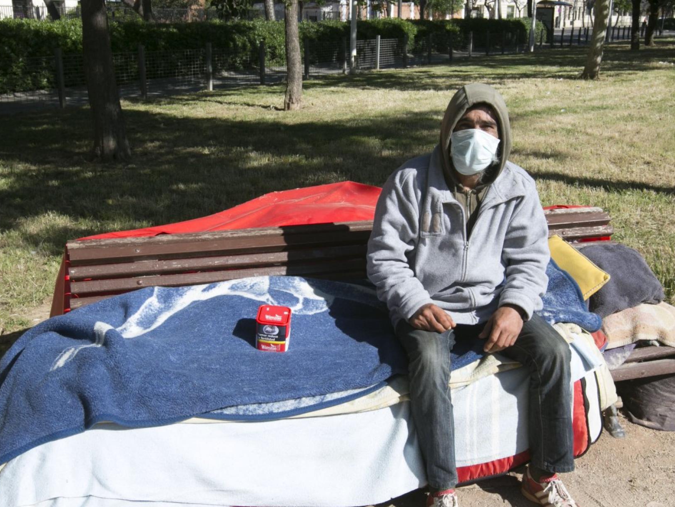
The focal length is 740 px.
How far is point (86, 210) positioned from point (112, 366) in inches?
161

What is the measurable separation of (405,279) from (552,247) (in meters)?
1.08

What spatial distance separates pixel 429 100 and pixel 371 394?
12.5m

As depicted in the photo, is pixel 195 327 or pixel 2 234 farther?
pixel 2 234

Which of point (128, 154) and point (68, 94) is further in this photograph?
point (68, 94)

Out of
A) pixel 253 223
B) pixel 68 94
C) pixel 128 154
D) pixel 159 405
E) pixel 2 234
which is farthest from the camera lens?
pixel 68 94

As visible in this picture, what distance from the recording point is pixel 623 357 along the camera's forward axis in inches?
133

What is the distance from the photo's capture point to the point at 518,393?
2.95 m

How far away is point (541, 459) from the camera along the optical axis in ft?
9.40

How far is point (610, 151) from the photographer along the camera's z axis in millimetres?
8991

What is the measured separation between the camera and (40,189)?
736 cm

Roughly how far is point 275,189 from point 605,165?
145 inches

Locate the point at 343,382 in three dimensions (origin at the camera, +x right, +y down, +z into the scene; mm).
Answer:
(23, 475, 2739)

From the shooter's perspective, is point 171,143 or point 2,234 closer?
point 2,234

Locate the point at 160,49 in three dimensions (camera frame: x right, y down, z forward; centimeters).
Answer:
(-436, -502, 1828)

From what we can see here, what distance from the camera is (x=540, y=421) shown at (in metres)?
2.88

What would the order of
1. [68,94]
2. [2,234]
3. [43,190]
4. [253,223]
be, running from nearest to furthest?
[253,223] → [2,234] → [43,190] → [68,94]

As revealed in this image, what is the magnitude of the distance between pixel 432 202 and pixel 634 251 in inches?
53.4

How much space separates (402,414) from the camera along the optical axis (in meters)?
2.81

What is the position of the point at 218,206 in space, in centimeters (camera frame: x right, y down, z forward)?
(-105, -42, 655)

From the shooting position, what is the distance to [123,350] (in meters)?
2.74

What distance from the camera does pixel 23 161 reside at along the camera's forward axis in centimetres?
887

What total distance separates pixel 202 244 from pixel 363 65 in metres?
22.5
